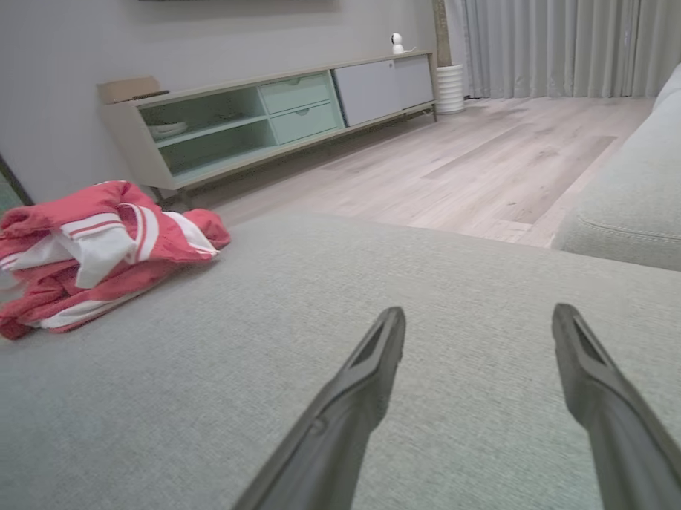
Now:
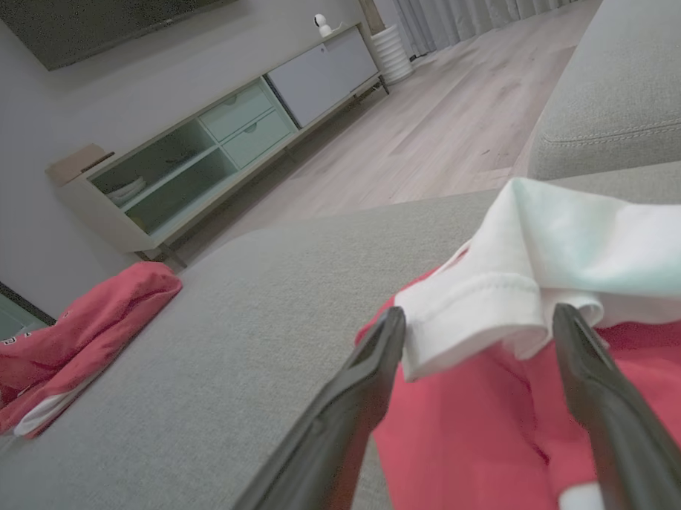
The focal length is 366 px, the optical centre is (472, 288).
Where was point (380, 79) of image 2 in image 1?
[432, 106]
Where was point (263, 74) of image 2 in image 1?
[330, 68]
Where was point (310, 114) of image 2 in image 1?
[359, 117]
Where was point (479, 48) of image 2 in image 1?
[529, 109]
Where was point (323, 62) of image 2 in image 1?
[387, 76]
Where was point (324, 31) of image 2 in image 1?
[396, 49]
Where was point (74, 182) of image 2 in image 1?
[122, 105]
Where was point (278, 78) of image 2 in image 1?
[342, 76]
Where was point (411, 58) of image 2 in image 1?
[466, 97]
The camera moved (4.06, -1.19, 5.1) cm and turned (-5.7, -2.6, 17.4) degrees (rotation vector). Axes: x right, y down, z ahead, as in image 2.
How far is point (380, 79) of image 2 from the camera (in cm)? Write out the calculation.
Same point in image 1: (432, 106)
Lens distortion: small
Without the rotation = (432, 106) rotated by (5.7, 2.6, -17.4) degrees = (386, 79)
Disparity in x = 386 - 380 = 6 px, too small to triangulate
Depth by eye ~ 270.1 cm
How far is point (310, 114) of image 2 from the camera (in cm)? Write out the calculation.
Same point in image 1: (359, 117)
Lens distortion: small
Without the rotation = (359, 117) rotated by (5.7, 2.6, -17.4) degrees = (319, 116)
Disparity in x = 319 - 310 = 9 px, too small to triangulate
Depth by eye ~ 214.2 cm
